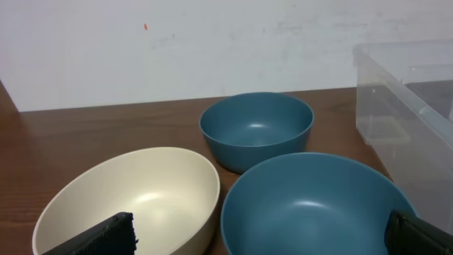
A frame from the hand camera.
### Is the bowl at (156,183) still farther away than 4 inches along the line the tool tip is pointing? (yes/no)
yes

### If we only count the gripper's forward direction, how far is the container at (433,115) from the fingertips?
about 5.2 inches

### Would lining up on the container at (433,115) mean heading right? (yes/no)
yes

### To get my fingers lined up with the bowl at (156,183), which way and how far do I move sideways?
left 4.9 inches

